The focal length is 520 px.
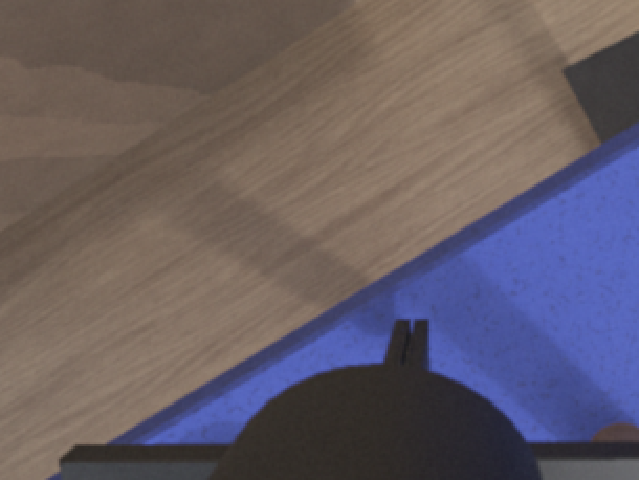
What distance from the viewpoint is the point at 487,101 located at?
976 millimetres

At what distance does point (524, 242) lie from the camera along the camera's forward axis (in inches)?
6.51

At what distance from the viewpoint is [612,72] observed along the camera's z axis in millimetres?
692

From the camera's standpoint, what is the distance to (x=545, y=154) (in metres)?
0.968

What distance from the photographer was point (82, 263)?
1226 millimetres

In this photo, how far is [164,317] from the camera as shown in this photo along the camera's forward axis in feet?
3.987
